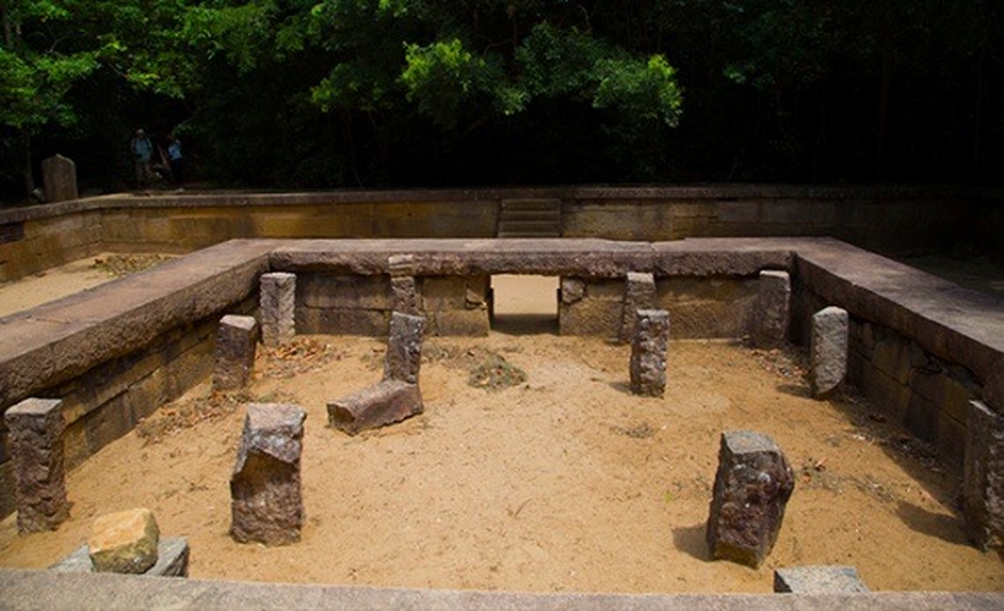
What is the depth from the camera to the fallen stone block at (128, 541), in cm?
330.7
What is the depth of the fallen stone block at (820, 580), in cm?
301.8
